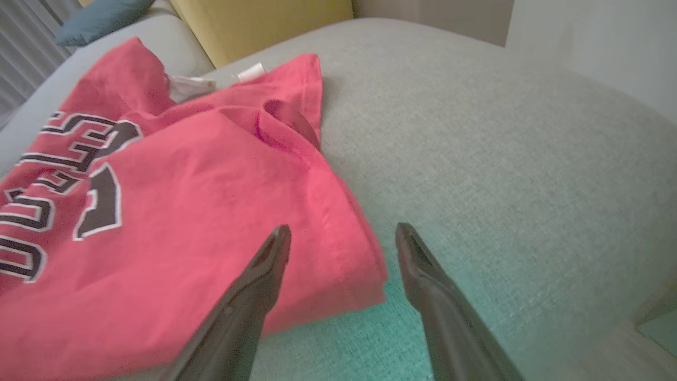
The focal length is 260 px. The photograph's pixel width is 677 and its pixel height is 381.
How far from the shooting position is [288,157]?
163 millimetres

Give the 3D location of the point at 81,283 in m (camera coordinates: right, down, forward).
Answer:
(-0.147, 0.041, 0.144)

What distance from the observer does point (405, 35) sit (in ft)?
1.019

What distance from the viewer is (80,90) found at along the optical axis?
21.2cm

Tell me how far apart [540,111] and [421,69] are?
0.110 metres

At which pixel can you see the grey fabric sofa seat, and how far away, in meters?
(502, 132), 0.180 meters

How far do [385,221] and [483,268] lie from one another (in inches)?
2.26

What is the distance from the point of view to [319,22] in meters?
0.520

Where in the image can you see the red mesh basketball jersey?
(185, 211)

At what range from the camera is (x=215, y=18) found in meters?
0.448

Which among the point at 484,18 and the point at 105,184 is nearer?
the point at 105,184

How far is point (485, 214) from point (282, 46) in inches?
15.49

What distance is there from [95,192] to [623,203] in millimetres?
323

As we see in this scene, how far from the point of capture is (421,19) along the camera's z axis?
439 millimetres

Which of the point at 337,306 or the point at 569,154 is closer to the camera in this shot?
the point at 337,306

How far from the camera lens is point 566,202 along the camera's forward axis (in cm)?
14.7

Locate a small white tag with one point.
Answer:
(252, 71)

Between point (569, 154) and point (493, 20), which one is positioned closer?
point (569, 154)

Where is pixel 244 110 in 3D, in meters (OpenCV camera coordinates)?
(-0.066, -0.071, 0.180)

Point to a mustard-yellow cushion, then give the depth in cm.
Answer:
(264, 21), 47.4 cm

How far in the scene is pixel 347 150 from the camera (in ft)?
0.627
